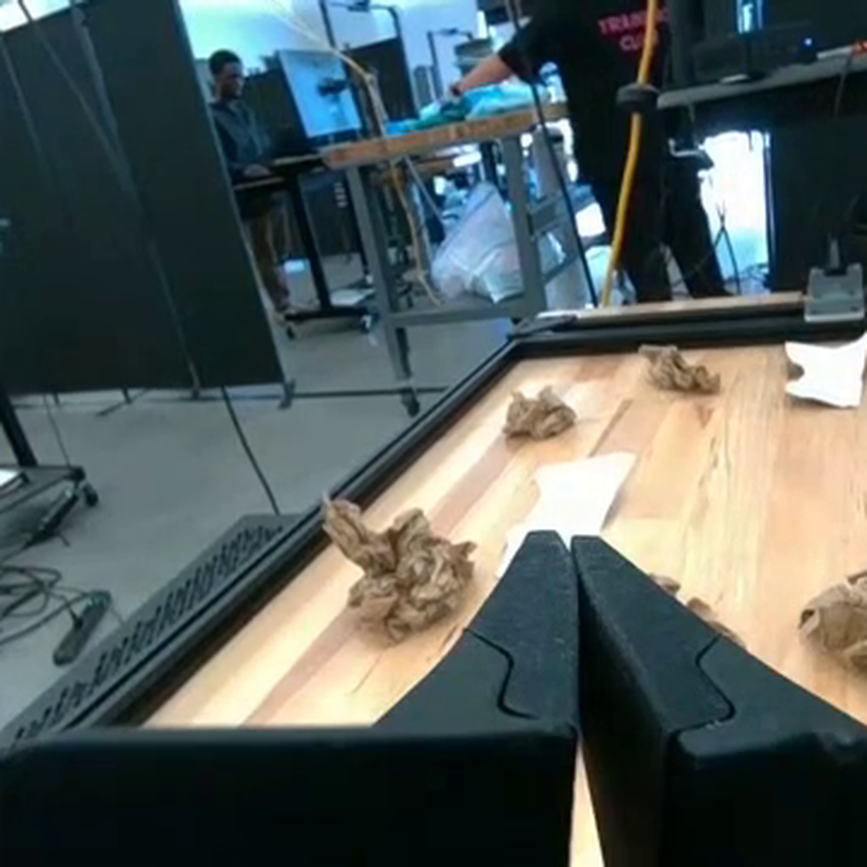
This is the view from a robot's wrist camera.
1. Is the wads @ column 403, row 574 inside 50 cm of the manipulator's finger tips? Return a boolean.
true
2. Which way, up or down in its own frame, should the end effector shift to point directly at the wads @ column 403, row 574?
down
